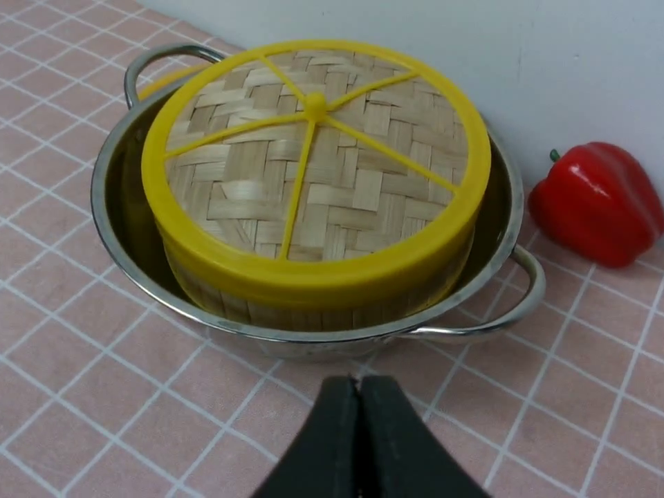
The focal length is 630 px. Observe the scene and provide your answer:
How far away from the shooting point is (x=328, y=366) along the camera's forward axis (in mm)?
410

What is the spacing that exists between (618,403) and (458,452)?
11.4 cm

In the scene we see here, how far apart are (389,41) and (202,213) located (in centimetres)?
24.6

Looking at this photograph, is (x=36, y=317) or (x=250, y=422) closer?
(x=250, y=422)

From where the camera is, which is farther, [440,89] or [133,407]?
[440,89]

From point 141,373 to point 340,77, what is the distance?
0.24 metres

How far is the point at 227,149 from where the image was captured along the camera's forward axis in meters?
0.40

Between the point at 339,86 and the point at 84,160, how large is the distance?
256 mm

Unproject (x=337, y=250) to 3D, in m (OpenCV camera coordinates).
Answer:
(0.003, 0.001, 0.359)

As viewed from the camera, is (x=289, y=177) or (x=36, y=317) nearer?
(x=289, y=177)

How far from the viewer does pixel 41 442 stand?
14.47 inches

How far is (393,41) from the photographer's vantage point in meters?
0.52

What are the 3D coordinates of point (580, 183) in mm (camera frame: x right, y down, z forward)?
(175, -46, 443)

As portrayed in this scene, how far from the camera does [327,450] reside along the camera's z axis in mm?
87

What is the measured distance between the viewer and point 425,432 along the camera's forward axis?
0.09m

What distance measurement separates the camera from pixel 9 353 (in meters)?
0.41

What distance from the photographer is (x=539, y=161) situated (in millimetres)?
509

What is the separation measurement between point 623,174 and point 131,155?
13.82 inches

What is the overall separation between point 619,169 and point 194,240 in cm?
30.4

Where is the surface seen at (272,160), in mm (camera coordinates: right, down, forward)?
(-38, -56, 396)

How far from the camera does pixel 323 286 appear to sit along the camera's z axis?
0.35 metres
